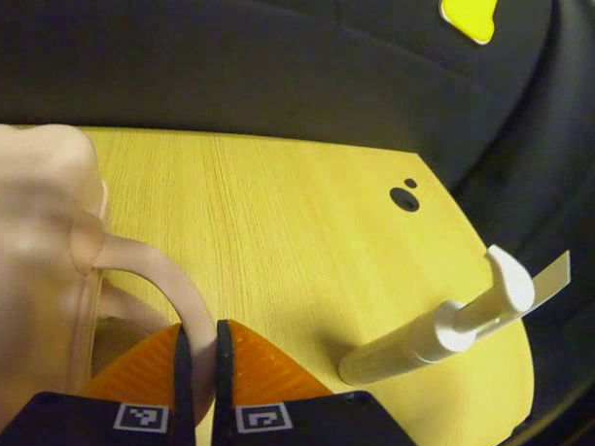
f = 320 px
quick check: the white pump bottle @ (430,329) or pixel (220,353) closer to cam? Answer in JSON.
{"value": "pixel (220,353)"}
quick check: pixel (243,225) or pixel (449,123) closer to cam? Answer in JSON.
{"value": "pixel (243,225)"}
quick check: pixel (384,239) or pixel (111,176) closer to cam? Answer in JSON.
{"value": "pixel (111,176)"}
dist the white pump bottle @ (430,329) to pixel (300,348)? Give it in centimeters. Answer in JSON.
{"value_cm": 14}
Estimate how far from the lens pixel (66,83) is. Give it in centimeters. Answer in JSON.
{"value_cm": 26}
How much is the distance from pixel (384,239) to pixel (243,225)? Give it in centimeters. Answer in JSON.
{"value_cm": 20}
